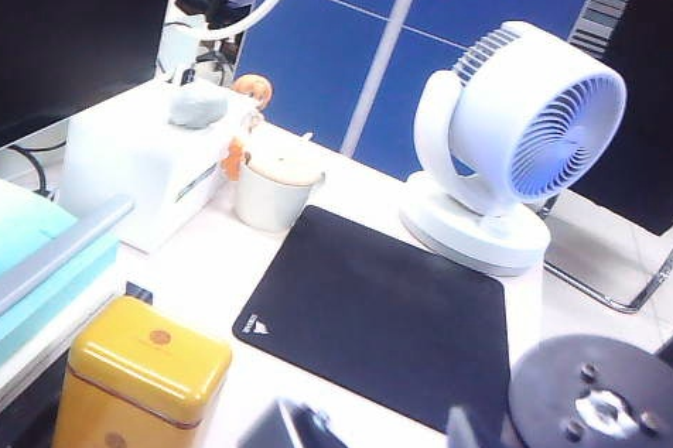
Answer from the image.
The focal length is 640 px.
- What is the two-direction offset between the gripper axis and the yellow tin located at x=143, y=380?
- 58 mm to the left and 195 mm down.
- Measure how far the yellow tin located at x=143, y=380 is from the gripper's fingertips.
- Roughly 274 mm.
